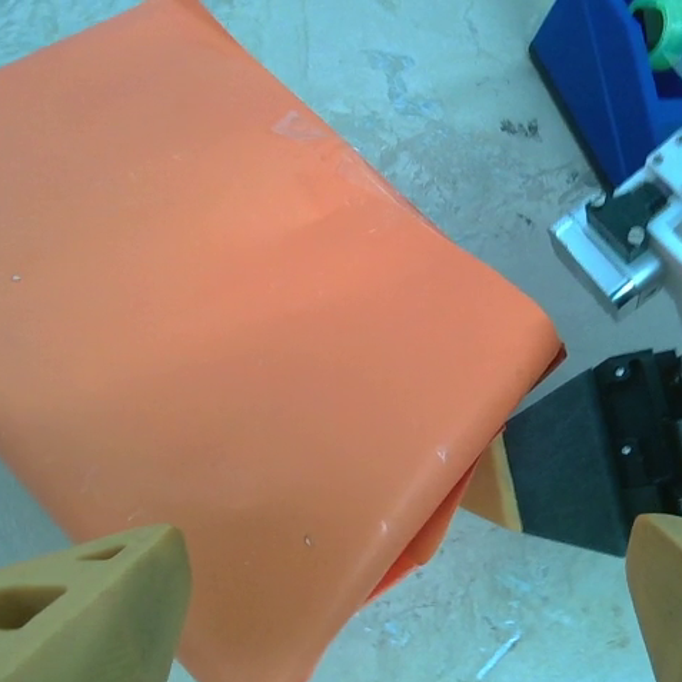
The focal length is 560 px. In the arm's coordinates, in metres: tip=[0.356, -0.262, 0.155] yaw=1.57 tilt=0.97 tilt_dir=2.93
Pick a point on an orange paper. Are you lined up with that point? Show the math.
Orange paper: at (218, 329)
Spot straight below the gripper: (336, 573)
Gap right in the image ≈ -0.040 m
Gap up in the image ≈ 0.065 m
Image right, in the arm's axes = (cos(yaw), sin(yaw)) = (cos(1.57), sin(1.57)) = (0.001, 1.000)
Image up, in the arm's axes = (-sin(yaw), cos(yaw)) = (-1.000, 0.001)
Move = gap right · image right + gap up · image up = -0.040 · (0.001, 1.000) + 0.065 · (-1.000, 0.001) = (-0.065, -0.040) m
New position = tip + move = (0.356, -0.262) + (-0.065, -0.040) = (0.291, -0.302) m
Distance to move = √((-0.065)² + (-0.040)²) = 0.076 m
Lined up (within 0.02 m)? 0.076 ≥ 0.02, so no
